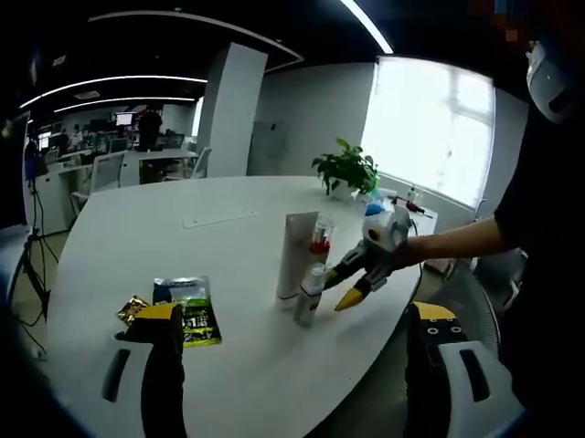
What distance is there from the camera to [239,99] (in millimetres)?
2523

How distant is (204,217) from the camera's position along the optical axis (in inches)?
23.74

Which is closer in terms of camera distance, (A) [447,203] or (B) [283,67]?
(A) [447,203]

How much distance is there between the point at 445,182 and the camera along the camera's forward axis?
5.882 feet

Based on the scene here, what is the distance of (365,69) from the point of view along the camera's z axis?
6.995ft

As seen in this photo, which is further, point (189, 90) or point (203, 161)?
point (189, 90)

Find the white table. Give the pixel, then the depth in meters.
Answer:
(137,238), 0.401 meters

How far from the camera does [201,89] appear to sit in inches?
179.72

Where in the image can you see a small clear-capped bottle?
(309, 294)

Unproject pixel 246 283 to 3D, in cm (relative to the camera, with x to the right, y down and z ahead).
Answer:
(-10.2, 13.3, 37.3)

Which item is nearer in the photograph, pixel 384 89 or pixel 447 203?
pixel 447 203

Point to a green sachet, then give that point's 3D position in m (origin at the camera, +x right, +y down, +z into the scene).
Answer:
[192,310], at (-0.178, 0.157, 0.269)

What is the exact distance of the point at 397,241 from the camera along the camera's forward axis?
0.287 metres

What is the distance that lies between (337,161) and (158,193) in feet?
3.174

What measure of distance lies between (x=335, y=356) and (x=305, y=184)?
1.193 m

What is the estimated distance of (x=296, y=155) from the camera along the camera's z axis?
10.880 feet

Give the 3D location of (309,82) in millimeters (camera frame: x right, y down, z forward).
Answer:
(236, -2447, 2842)

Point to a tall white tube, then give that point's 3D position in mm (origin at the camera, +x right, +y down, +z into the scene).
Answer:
(298, 255), at (3, 56, 286)

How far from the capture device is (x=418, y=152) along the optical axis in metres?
1.979

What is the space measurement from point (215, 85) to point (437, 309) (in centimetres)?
337.2

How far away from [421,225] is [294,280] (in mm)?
1033

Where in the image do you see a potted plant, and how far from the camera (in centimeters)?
(347, 169), 105.4 centimeters
